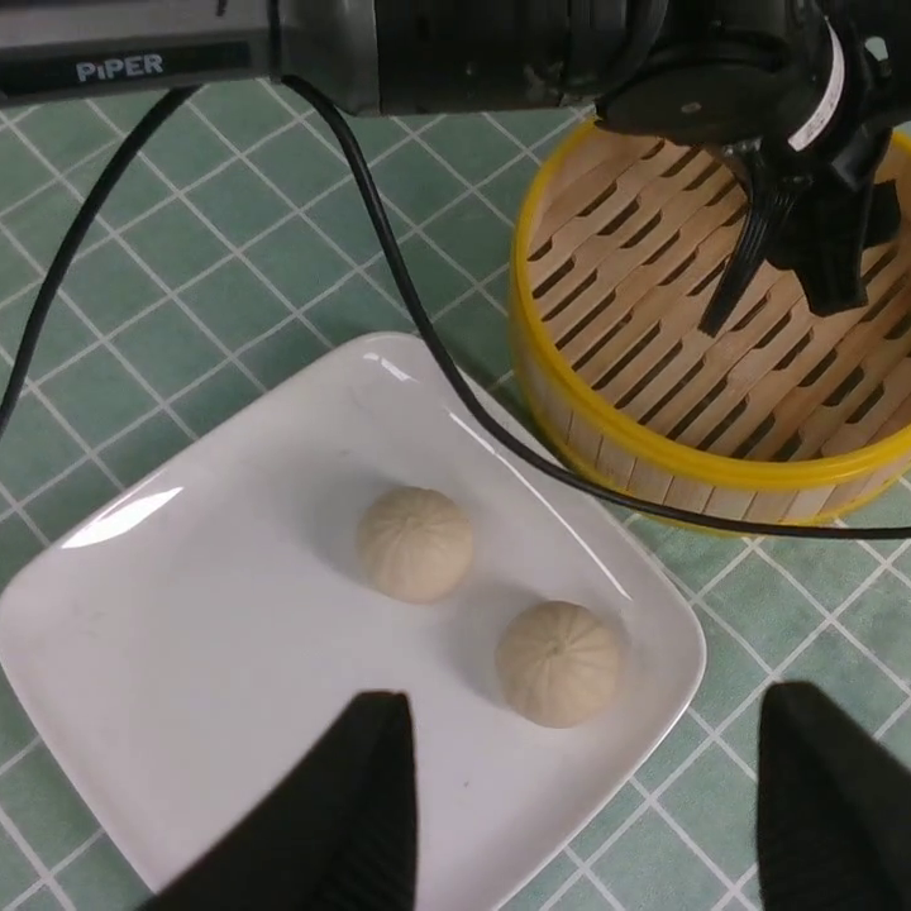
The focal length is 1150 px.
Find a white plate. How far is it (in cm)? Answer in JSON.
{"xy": [195, 634], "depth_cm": 50.7}
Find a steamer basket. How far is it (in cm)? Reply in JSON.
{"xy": [763, 421], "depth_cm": 54.3}
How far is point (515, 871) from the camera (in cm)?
46.7
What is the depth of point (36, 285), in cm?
58.6
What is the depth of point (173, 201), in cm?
61.5
